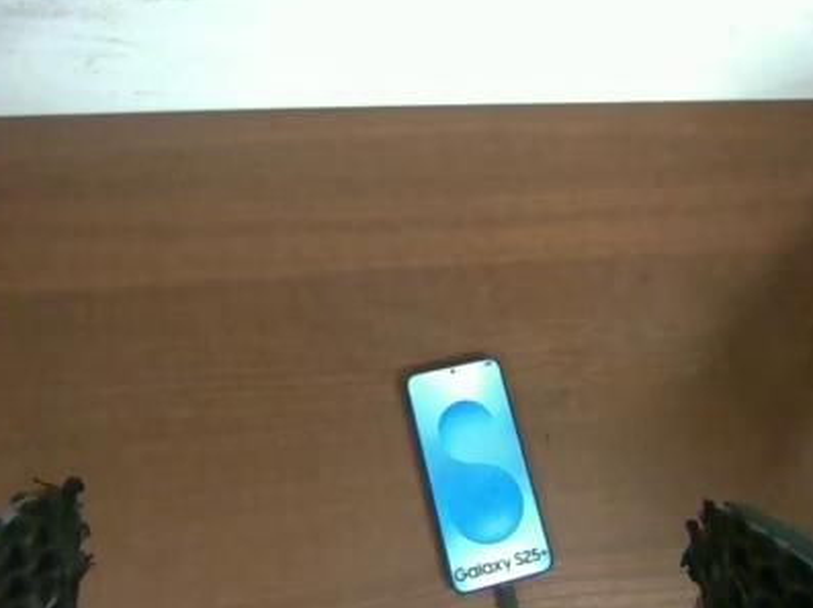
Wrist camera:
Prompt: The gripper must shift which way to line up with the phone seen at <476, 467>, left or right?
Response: right

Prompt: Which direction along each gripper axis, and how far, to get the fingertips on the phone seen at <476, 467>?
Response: 53 mm right, 254 mm down, 310 mm forward

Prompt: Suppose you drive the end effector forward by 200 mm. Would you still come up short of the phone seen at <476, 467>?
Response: yes

